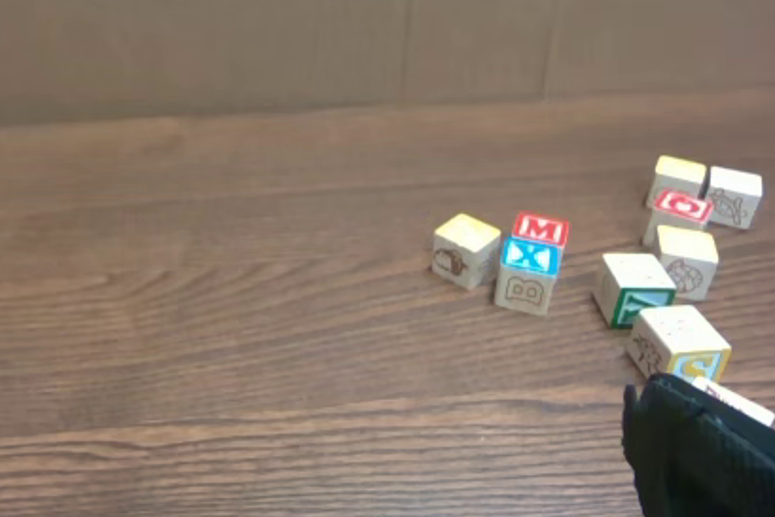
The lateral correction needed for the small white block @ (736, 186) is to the right.
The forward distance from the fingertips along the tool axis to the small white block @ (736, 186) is 31 cm.
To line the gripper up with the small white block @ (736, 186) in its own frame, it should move 30 cm to the right and 11 cm down.
